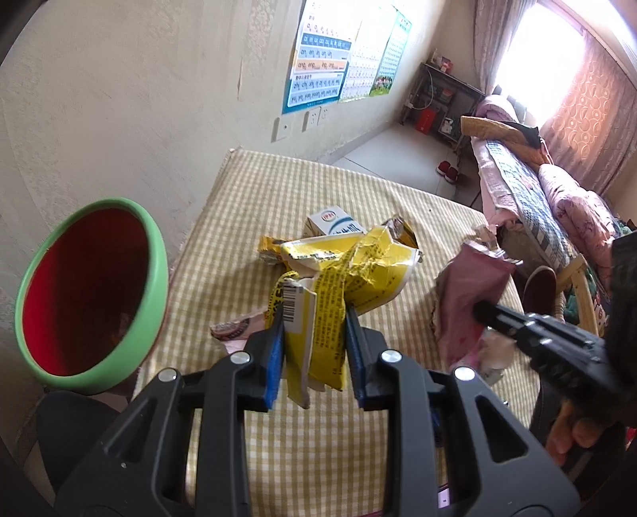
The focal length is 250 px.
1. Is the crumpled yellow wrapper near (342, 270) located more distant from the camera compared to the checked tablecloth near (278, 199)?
No
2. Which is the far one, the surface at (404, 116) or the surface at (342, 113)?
The surface at (404, 116) is the more distant one.
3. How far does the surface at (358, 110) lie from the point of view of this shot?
4.0 feet, roughly.
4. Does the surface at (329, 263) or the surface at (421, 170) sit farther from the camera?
the surface at (421, 170)
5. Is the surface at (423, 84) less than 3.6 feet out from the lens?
No
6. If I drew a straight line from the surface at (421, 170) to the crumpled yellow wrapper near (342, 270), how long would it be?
Around 5.7 feet, point to point.
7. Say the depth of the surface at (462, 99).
Around 6.3 feet.
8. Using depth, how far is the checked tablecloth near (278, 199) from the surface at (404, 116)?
7.9 feet or so.
